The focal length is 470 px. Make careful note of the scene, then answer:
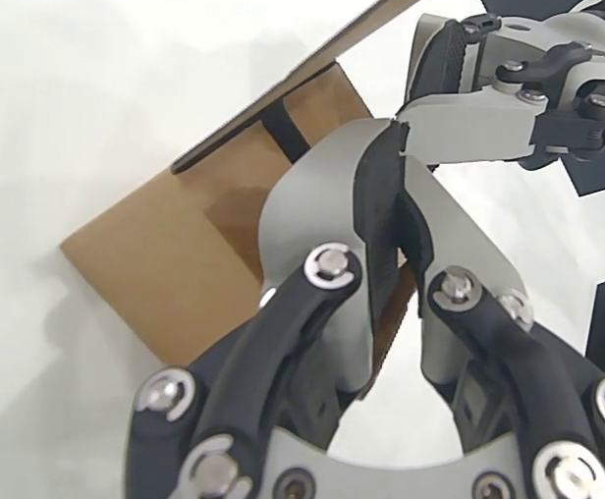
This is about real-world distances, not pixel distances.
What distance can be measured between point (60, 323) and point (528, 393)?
0.492 ft

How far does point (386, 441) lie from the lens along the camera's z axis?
24.4cm

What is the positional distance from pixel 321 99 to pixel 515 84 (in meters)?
0.067

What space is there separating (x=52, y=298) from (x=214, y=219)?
6.0 cm

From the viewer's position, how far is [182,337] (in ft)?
0.570

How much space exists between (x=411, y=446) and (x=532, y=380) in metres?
0.204

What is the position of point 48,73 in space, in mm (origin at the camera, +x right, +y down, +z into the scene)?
(-94, -65, 182)

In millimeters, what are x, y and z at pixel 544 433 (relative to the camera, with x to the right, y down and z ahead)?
(32, 25, 61)

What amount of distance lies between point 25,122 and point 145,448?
5.66 inches

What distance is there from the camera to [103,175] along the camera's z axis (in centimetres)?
18.7

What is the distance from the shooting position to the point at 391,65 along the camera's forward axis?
1.094 ft

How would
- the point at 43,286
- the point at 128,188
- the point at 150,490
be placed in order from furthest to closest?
the point at 128,188 > the point at 43,286 > the point at 150,490

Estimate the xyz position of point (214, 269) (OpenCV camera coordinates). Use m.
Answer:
(-0.027, 0.006, 0.160)

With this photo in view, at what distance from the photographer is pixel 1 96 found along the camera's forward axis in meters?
0.171

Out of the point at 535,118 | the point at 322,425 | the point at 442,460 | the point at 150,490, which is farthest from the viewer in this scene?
the point at 442,460

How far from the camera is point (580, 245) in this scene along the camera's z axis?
1.624 feet

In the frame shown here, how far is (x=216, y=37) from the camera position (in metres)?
0.234

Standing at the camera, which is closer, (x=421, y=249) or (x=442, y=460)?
(x=421, y=249)

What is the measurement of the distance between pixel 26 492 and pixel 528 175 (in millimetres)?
447

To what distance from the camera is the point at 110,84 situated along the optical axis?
7.69 inches

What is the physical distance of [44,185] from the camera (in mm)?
174
